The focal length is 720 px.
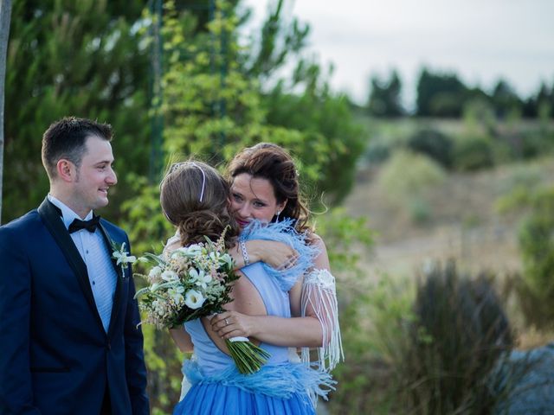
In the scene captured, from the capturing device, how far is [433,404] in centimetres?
517

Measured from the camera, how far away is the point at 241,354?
274 centimetres

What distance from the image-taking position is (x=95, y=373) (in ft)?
8.79

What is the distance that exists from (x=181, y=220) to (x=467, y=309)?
3484 mm

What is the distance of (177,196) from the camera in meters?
2.74

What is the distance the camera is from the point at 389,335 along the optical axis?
20.2 feet

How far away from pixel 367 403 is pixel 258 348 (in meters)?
3.58

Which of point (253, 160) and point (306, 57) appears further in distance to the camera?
point (306, 57)

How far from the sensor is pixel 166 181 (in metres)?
2.80

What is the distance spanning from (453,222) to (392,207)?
2.59 metres

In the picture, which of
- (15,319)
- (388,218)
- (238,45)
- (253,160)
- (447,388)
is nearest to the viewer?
(15,319)

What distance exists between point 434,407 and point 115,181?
3.37 m

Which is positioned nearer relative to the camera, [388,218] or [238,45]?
[238,45]

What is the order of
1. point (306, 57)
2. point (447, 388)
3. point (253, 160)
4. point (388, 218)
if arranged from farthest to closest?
point (388, 218) → point (306, 57) → point (447, 388) → point (253, 160)

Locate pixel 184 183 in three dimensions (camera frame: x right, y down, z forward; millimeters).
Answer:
(-350, -90, 2742)

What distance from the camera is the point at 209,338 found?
287cm

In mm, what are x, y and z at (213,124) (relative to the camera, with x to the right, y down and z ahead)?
(-536, -696, 6086)

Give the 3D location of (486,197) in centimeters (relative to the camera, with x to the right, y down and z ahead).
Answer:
(685, -33, 2370)

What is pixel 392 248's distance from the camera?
20219 millimetres

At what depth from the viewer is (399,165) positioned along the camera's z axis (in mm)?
25609

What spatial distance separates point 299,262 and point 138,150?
12.6 feet

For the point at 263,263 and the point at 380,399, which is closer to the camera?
the point at 263,263

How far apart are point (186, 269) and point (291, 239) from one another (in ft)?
1.79
